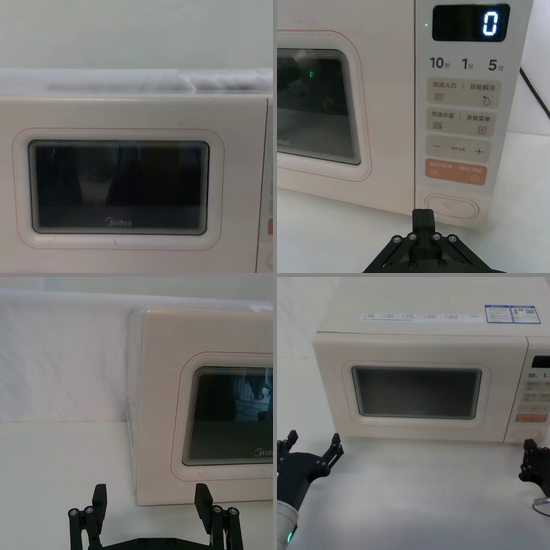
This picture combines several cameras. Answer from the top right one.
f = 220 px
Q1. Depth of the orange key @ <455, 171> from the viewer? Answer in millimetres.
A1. 214 millimetres.

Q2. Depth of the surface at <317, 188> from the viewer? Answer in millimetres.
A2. 289 millimetres.

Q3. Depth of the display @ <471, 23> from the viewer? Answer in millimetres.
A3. 156 millimetres.

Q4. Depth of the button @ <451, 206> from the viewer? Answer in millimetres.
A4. 236 millimetres.

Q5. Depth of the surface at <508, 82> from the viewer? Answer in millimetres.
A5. 167 millimetres.

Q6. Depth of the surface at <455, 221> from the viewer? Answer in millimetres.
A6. 246 millimetres.

